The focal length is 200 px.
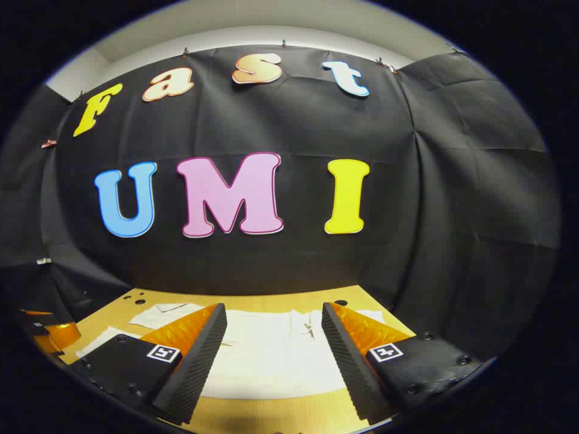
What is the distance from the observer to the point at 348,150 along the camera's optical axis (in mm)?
638

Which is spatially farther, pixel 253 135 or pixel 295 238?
pixel 295 238

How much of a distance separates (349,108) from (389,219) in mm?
532

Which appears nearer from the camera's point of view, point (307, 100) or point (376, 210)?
point (307, 100)

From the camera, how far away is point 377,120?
636 millimetres

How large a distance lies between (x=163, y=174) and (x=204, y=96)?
13.97 inches

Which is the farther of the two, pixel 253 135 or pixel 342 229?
pixel 342 229

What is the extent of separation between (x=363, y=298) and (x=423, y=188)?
0.589m

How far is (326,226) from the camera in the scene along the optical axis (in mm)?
682

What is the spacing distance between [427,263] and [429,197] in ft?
1.058

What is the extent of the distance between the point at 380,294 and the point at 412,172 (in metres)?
0.653

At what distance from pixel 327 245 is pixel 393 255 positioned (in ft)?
1.125

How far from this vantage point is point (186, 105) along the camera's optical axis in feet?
1.663

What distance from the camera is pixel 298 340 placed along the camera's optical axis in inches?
17.16

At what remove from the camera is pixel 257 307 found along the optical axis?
649 millimetres

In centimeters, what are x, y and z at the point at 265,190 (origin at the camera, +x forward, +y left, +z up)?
(61.4, 7.6, 9.6)

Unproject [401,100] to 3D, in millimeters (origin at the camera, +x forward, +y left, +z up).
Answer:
(635, -545, 621)

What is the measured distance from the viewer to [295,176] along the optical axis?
0.625 meters

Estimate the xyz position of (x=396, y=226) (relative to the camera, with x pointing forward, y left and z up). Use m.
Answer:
(0.744, -0.465, -0.045)

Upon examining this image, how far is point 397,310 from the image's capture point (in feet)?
2.452

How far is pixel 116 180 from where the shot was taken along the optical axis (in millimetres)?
490
